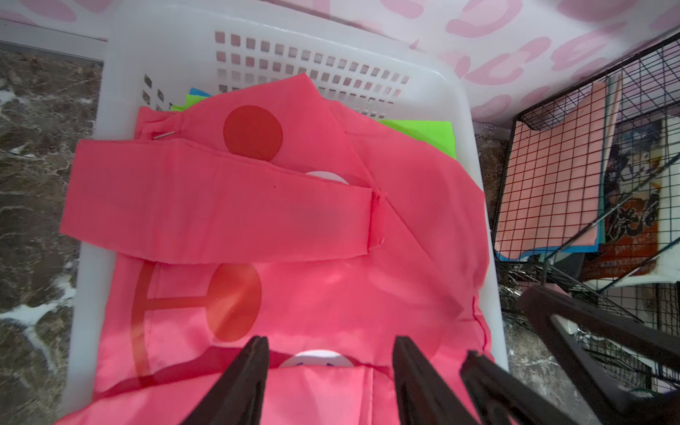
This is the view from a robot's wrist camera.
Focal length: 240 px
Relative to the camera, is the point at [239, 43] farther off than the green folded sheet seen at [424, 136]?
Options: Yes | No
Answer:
No
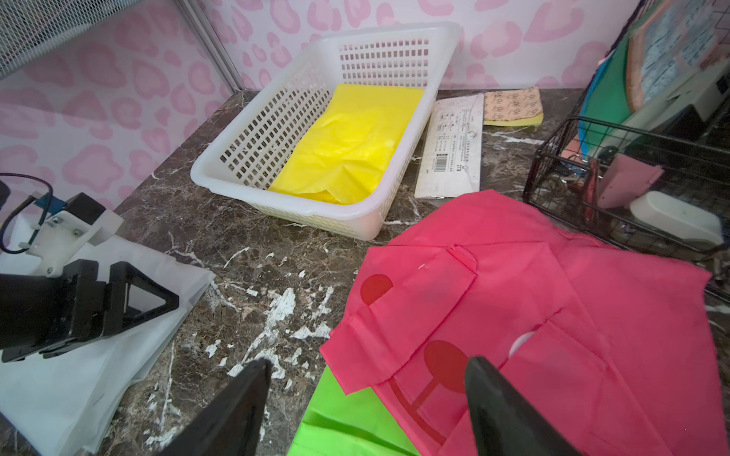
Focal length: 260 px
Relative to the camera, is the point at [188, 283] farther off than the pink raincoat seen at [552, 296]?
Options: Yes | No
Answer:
Yes
